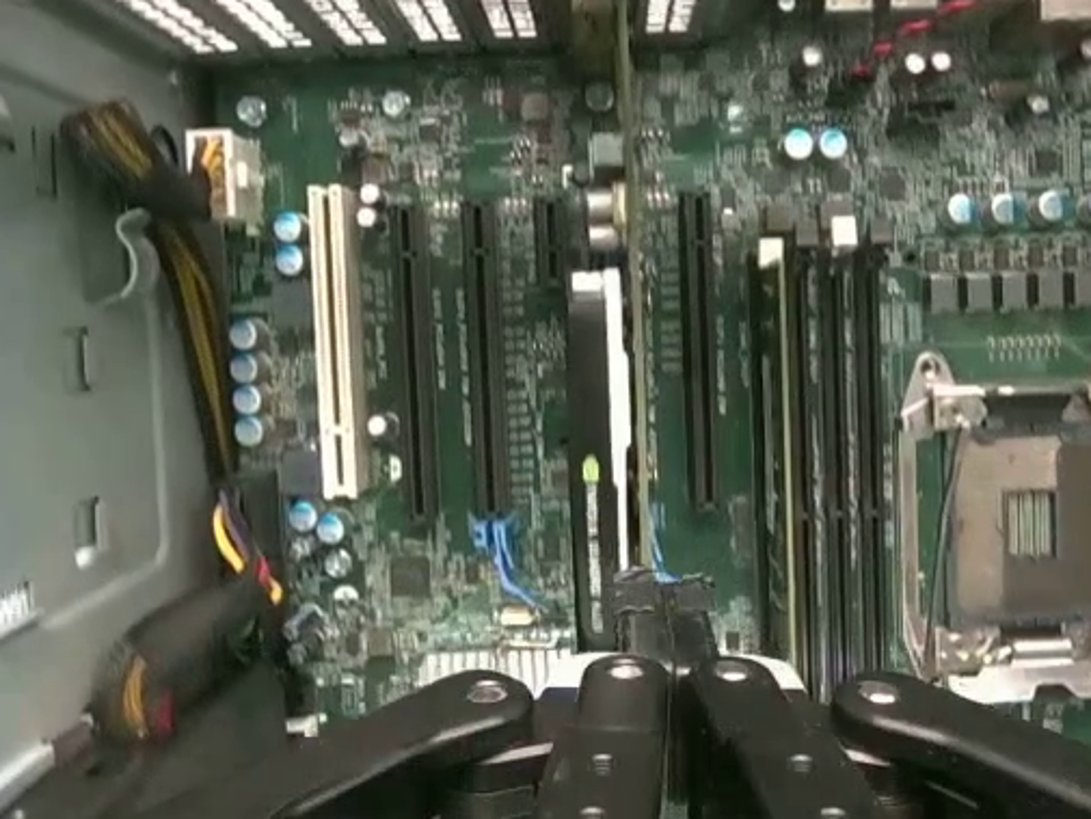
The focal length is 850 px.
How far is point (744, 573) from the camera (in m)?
0.249
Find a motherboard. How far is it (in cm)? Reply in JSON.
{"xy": [813, 327], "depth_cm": 24.5}
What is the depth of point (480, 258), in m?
0.244
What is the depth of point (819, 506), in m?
0.246
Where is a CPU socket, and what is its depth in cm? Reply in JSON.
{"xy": [1042, 603], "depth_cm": 24.8}
